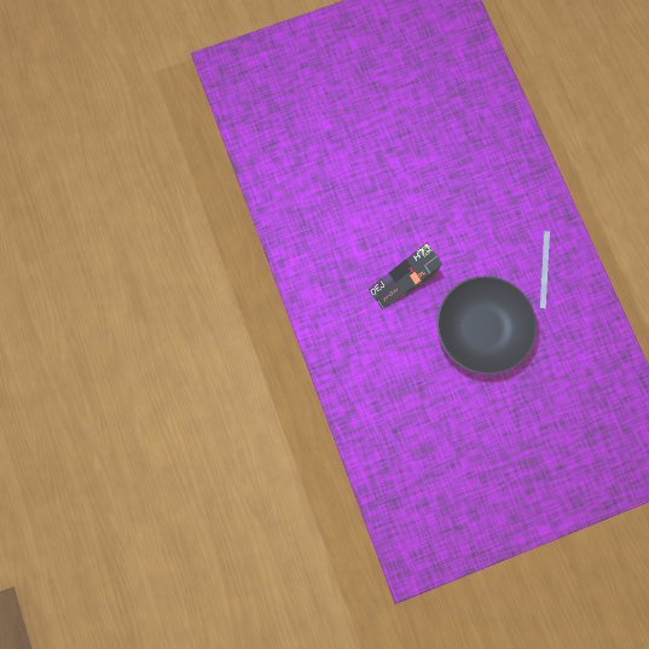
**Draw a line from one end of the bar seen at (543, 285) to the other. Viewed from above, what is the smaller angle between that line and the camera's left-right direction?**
84 degrees

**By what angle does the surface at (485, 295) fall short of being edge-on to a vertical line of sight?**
53 degrees

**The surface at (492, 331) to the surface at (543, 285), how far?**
12 centimetres

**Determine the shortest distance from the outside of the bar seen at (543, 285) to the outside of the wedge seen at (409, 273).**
18 centimetres

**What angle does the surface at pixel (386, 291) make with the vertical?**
50 degrees

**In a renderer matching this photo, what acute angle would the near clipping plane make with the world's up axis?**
81 degrees

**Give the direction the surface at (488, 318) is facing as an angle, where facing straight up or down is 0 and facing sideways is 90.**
0 degrees

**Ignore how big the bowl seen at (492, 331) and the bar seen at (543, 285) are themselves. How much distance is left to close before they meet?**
4 centimetres

